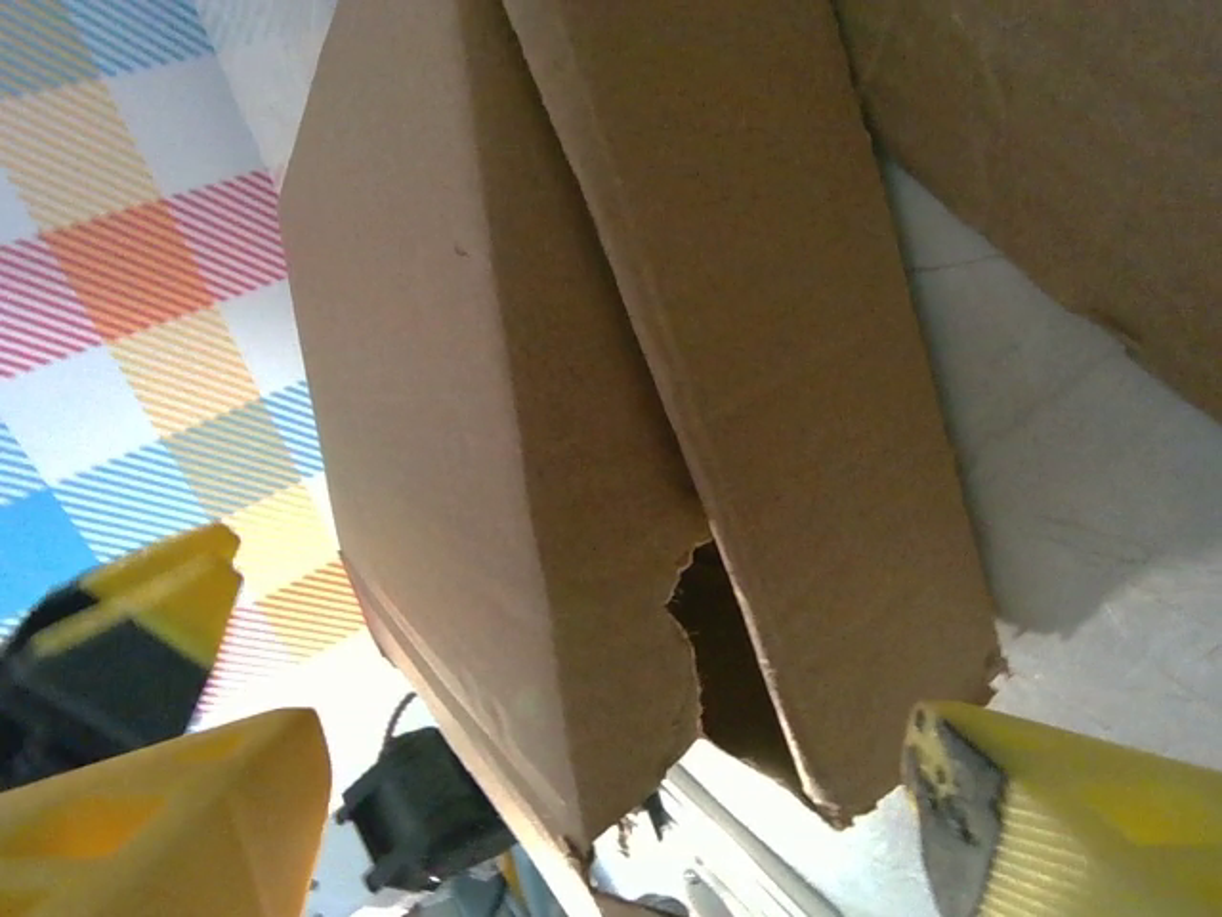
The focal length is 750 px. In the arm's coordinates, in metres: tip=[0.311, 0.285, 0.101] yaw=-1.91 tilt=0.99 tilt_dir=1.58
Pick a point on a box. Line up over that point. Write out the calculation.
Box: pixel (608, 323)
Going straight down, the gripper lands at: (1034, 455)
Gap right in the image ≈ -0.040 m
Gap up in the image ≈ 0.029 m
Image right, in the arm's axes = (cos(yaw), sin(yaw)) = (cos(-1.91), sin(-1.91)) = (-0.333, -0.943)
Image up, in the arm's axes = (-sin(yaw), cos(yaw)) = (0.943, -0.333)
Move = gap right * image right + gap up * image up = -0.040 * (-0.333, -0.943) + 0.029 * (0.943, -0.333) = (0.041, 0.028) m
New position = tip + move = (0.311, 0.285) + (0.041, 0.028) = (0.352, 0.313) m
Distance to move = sqrt(0.041^2 + 0.028^2) = 0.050 m
Lined up already (within 0.02 m)? 0.050 >= 0.02, so no
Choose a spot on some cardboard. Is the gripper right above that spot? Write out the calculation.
Cardboard: pixel (1062, 123)
Going straight down, the gripper lands at: (1034, 455)
Gap right in the image ≈ -0.015 m (measured parallel to the ground, though from here the point appears right of the landing spot)
Gap up in the image ≈ 0.052 m
Image right, in the arm's axes = (cos(yaw), sin(yaw)) = (cos(-1.91), sin(-1.91)) = (-0.333, -0.943)
Image up, in the arm's axes = (-sin(yaw), cos(yaw)) = (0.943, -0.333)
Move = gap right * image right + gap up * image up = -0.015 * (-0.333, -0.943) + 0.052 * (0.943, -0.333) = (0.054, -0.003) m
New position = tip + move = (0.311, 0.285) + (0.054, -0.003) = (0.365, 0.282) m
Distance to move = sqrt(0.054^2 + (-0.003)^2) = 0.054 m
Lined up (within 0.02 m)? 0.054 >= 0.02, so no
